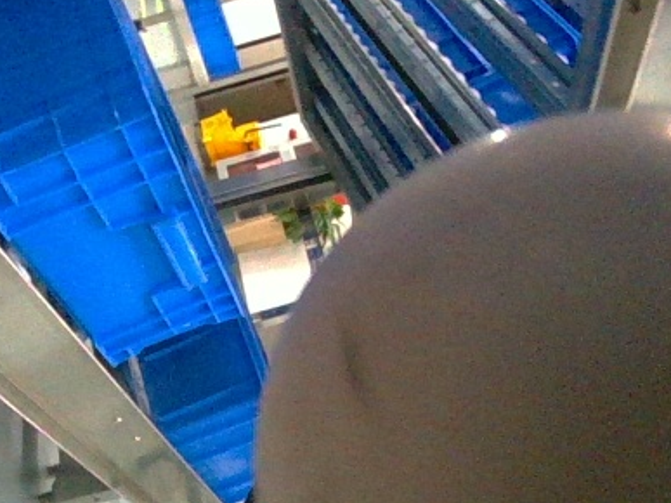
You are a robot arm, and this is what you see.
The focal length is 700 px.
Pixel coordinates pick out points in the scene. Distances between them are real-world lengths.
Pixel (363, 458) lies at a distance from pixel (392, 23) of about 106.2 centimetres.
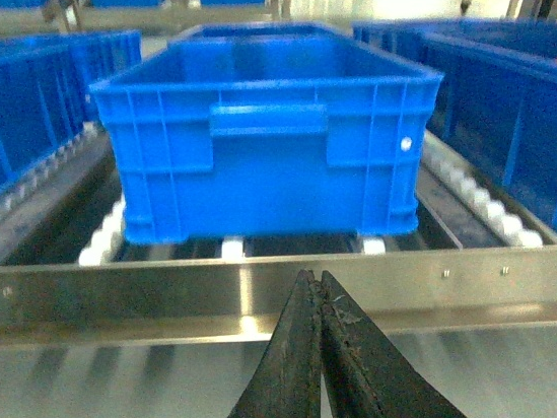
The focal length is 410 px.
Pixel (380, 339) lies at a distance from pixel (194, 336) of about 33.9 centimetres.
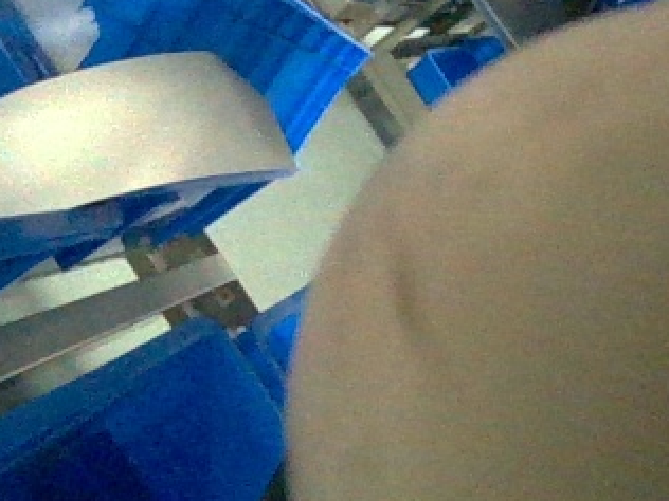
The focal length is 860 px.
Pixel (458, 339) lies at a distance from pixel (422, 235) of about 1.2 centimetres.
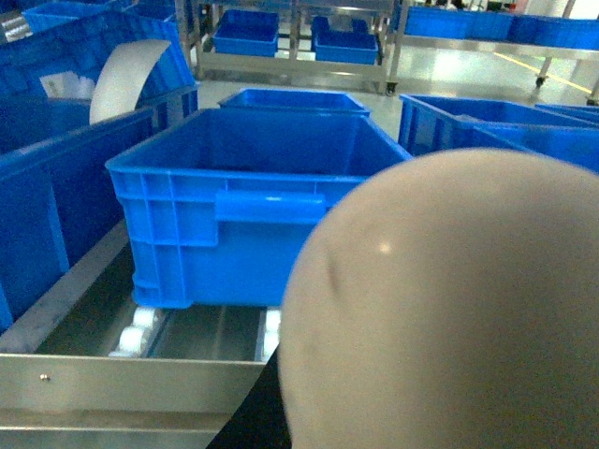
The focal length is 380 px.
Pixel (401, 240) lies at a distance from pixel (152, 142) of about 44.8 centimetres.
